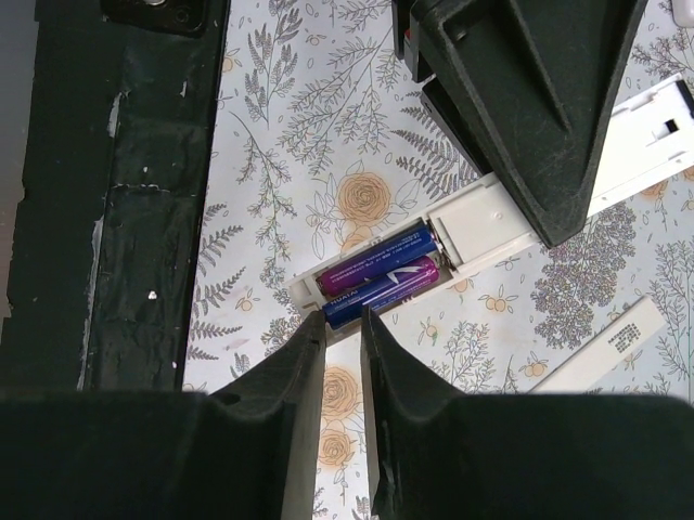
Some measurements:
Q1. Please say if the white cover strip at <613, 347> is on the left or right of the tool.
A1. Right

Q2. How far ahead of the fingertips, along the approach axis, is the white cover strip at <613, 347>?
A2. 8.7 centimetres

